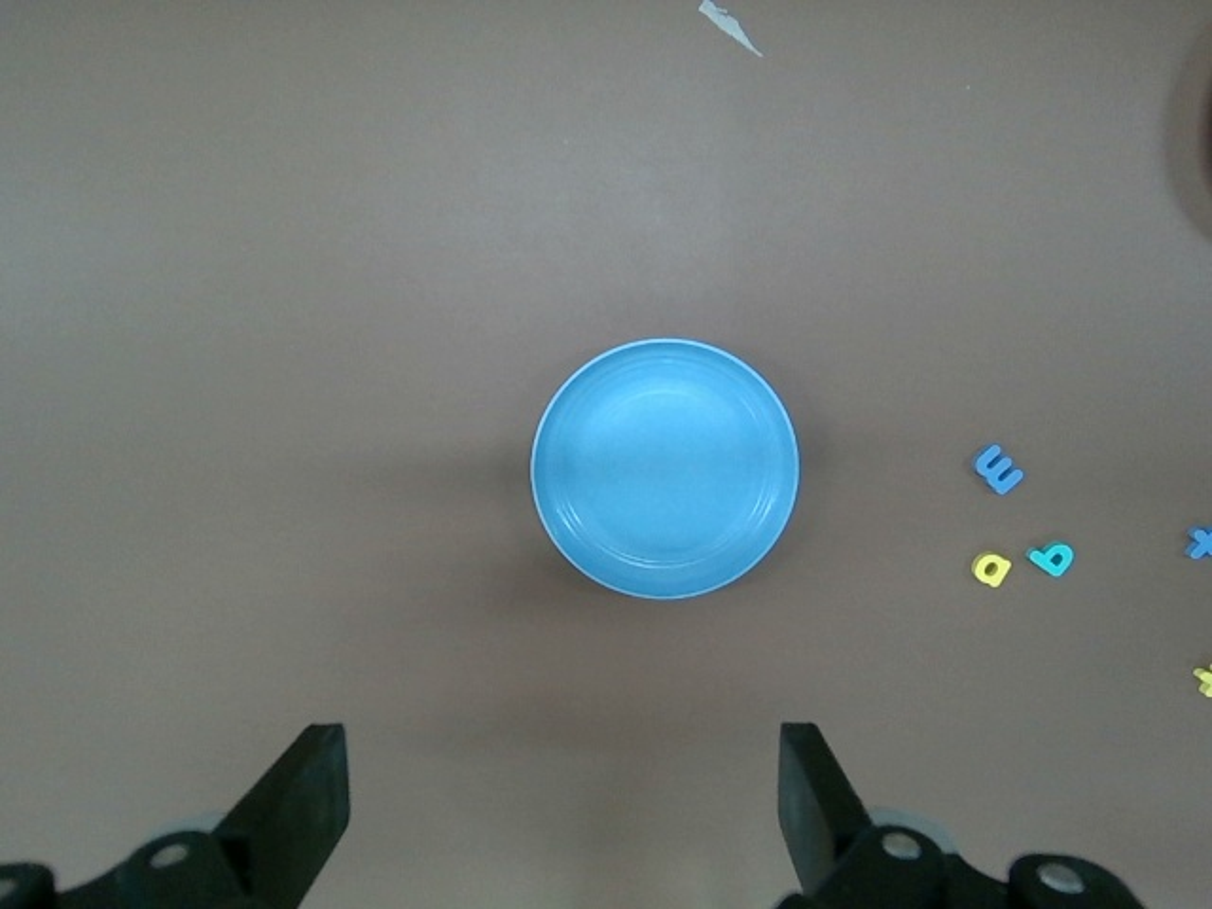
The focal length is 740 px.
**Would the blue plate at (663, 459) make it through a 8 cm-wide passage? Write 1 for yes and 0 for no.**
0

